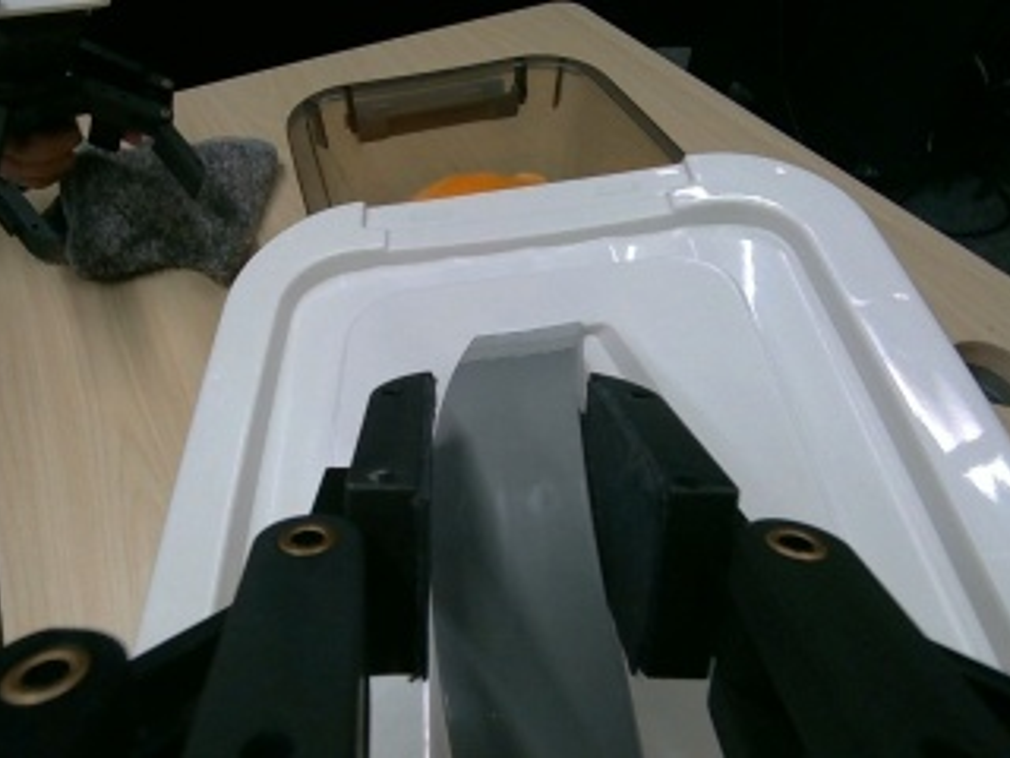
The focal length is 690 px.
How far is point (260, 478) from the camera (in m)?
0.162
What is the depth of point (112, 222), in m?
0.431
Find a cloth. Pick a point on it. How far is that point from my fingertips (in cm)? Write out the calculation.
Where the fingertips would meet: at (495, 419), depth ≈ 11.2 cm
Cloth: at (137, 228), depth ≈ 43.4 cm
Forward = object depth − fingertip depth = 43.4 − 11.2 = 32.2 cm
Right of the fingertips ≈ -20.2 cm
Down from the fingertips ≈ -10.2 cm
Total distance = √(forward² + right² + down²) = √(32.2² + (-20.2)² + (-10.2)²) = 39.4 cm
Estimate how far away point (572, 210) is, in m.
0.199
